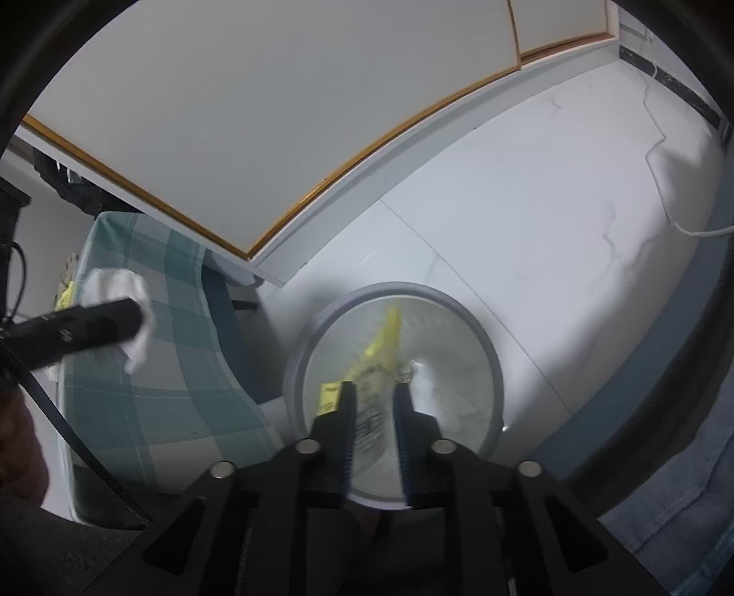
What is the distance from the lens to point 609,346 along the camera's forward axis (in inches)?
13.19

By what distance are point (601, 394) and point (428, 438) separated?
0.34 meters

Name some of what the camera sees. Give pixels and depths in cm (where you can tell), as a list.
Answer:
- teal checked cloth (152,366): 24.3 cm
- yellow snack wrapper (378,353)

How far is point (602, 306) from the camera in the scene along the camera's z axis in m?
0.35

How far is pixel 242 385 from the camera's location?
367 millimetres

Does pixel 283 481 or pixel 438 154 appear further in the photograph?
pixel 438 154

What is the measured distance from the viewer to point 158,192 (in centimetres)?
29.8

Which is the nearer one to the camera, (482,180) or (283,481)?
(283,481)

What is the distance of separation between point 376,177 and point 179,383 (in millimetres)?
501

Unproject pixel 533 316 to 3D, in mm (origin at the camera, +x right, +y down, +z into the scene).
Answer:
(254, -3, 403)

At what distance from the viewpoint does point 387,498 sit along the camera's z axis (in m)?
0.21

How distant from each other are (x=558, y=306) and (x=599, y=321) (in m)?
0.08

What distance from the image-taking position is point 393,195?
56.8 centimetres

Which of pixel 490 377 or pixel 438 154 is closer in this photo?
pixel 490 377

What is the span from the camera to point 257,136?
0.33 meters

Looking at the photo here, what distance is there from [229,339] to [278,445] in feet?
0.69

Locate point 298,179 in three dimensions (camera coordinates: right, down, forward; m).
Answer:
(-0.131, -0.242, 0.440)

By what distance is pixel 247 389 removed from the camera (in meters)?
0.37
